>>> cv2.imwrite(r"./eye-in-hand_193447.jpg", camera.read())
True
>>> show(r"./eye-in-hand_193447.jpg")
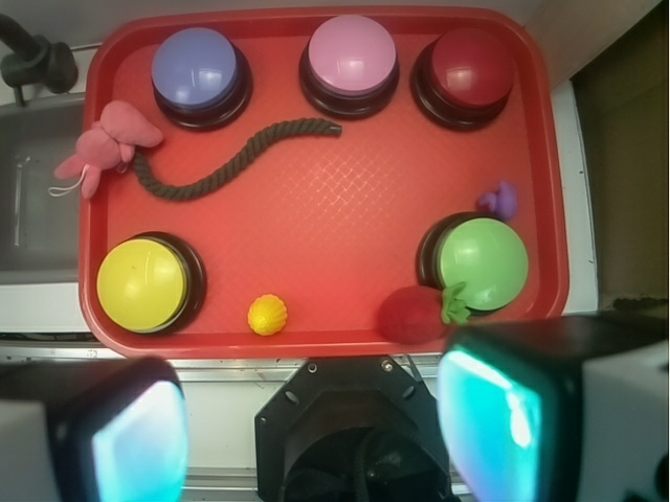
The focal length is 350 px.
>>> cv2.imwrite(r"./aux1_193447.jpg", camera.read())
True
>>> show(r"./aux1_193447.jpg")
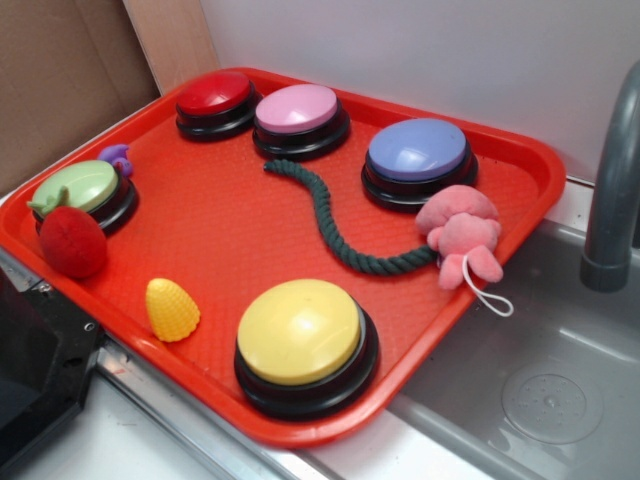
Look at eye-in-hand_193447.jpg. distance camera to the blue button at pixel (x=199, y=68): 271 mm
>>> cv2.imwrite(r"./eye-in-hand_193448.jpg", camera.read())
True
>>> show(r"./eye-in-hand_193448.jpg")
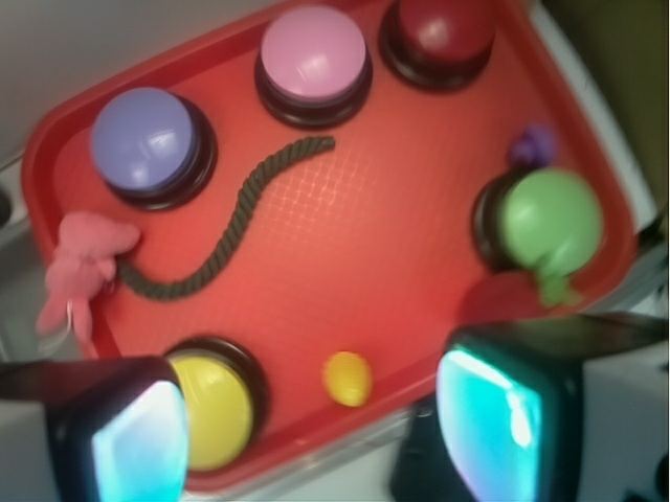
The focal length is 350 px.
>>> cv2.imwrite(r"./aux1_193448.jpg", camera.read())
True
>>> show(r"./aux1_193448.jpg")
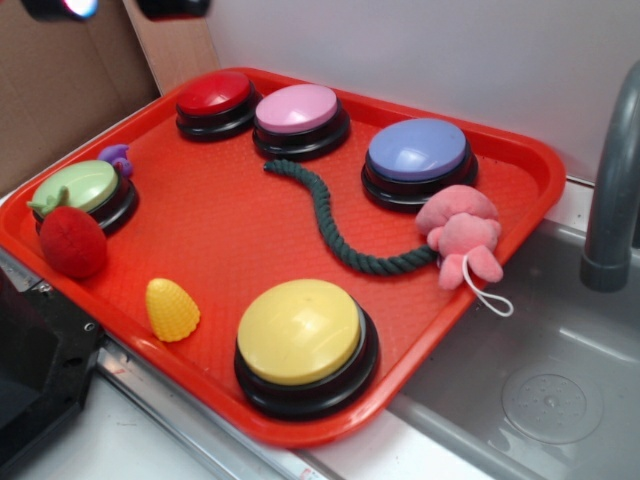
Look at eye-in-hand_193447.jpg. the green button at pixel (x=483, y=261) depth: 263 mm
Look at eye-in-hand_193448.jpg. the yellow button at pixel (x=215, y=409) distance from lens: 217 mm
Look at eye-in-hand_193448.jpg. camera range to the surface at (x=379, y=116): 261 mm
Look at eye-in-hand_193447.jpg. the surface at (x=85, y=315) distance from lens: 277 mm
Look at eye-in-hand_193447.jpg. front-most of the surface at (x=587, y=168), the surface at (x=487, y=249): the surface at (x=487, y=249)
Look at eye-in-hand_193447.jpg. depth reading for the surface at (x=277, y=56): 309 mm
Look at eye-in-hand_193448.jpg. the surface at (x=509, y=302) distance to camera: 219 mm
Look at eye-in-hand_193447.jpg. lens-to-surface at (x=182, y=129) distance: 303 mm
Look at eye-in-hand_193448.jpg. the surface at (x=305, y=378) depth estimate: 249 mm
